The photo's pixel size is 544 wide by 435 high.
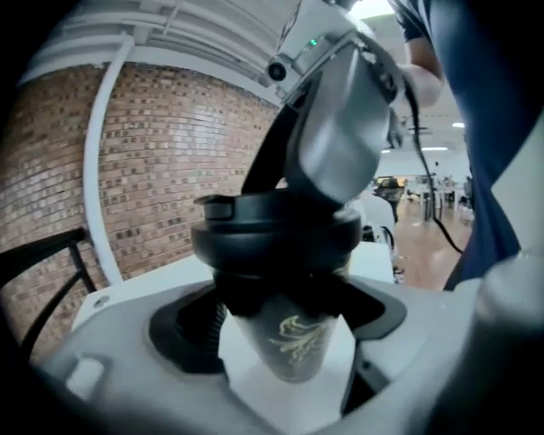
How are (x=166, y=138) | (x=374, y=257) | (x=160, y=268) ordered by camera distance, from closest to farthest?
(x=374, y=257)
(x=160, y=268)
(x=166, y=138)

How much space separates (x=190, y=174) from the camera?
2.994ft

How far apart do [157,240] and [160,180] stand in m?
0.437

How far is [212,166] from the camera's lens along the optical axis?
1.048 meters

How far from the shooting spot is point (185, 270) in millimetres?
329

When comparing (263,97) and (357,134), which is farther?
(263,97)

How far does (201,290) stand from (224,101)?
1.685m

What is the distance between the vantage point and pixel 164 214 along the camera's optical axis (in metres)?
0.776

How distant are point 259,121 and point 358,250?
1.802 meters

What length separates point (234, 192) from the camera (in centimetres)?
123.5

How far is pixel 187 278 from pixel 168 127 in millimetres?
1146

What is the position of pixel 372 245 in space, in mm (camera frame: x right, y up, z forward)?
(304, -93, 338)

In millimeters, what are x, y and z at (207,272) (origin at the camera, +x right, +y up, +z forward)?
(-190, -159, 323)

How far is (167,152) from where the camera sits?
2.470 feet

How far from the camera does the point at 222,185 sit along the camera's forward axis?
1133 mm

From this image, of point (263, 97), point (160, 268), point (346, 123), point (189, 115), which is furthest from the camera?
point (263, 97)

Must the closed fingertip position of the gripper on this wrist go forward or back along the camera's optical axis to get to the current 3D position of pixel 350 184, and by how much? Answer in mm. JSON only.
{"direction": "back", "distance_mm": 53}

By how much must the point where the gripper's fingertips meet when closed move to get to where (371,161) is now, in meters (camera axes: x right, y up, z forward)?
(0.044, 0.084, -0.053)

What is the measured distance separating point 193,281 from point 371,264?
0.452 m

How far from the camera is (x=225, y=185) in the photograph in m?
1.163

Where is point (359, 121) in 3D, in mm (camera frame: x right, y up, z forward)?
(47, 54, 55)

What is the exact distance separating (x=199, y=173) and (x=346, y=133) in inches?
46.35

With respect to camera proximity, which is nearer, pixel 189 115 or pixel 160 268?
pixel 160 268

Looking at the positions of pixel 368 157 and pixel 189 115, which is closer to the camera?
pixel 368 157

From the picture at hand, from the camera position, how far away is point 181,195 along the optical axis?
86.8 centimetres

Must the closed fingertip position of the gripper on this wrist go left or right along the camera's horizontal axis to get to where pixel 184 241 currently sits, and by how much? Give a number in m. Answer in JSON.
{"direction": "left", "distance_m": 0.726}

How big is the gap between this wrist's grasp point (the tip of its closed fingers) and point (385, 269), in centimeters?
28.6
